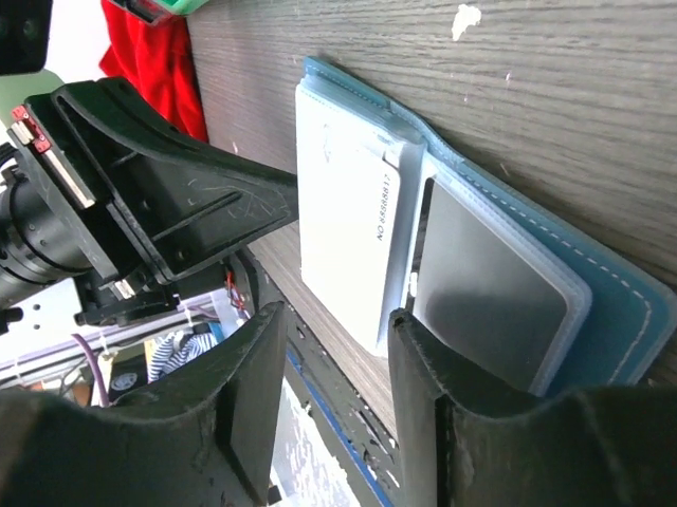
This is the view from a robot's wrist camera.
does the gripper need to shift right to line up with the red cloth at x=149, y=53
True or false?
false
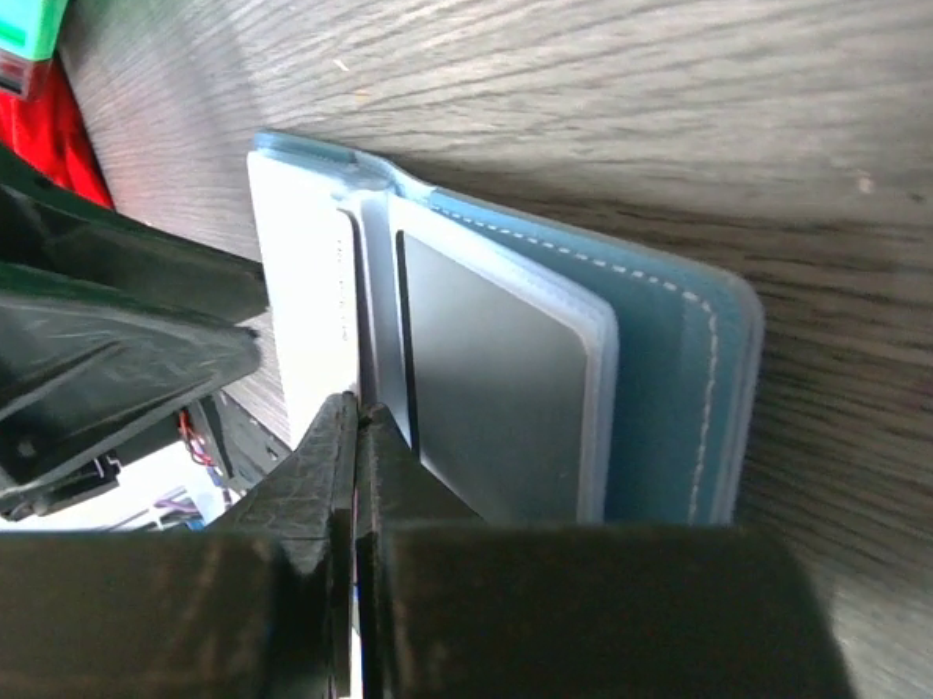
does the gripper need to shift right to line up with the red cloth at x=35, y=124
True or false?
false
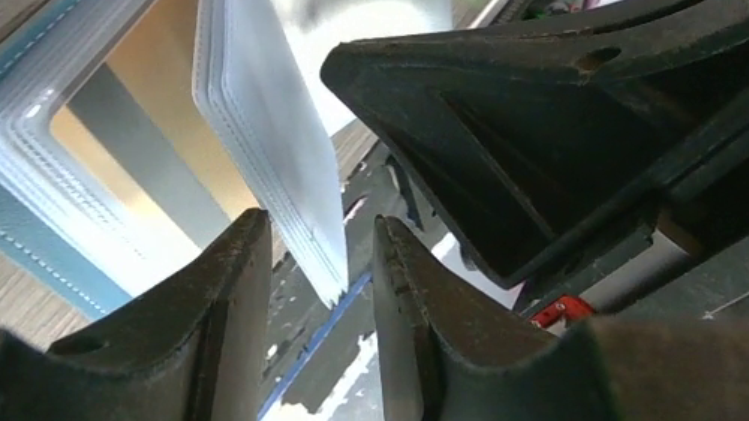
does the gripper need to shift right to line up with the card holder at x=62, y=108
True or false?
false
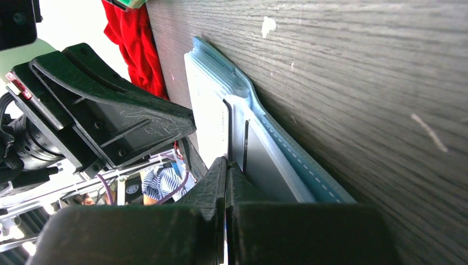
does the gripper need to shift right to line up with the red cloth at x=127, y=31
True or false?
false
